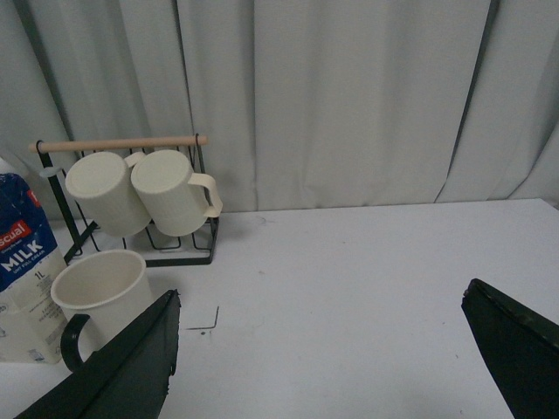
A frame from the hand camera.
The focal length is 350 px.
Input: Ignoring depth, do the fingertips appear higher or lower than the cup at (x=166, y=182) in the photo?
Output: Lower
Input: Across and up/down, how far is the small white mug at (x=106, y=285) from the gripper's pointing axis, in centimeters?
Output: 21.9 cm left; 21.6 cm down
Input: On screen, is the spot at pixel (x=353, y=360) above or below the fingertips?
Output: Below
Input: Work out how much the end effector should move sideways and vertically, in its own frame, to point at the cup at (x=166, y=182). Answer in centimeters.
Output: 14.8 cm left; 11.0 cm down
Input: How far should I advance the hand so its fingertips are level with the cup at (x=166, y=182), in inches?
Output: About 12.2 in
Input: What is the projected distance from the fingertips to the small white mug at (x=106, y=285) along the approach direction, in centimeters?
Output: About 24.2 cm
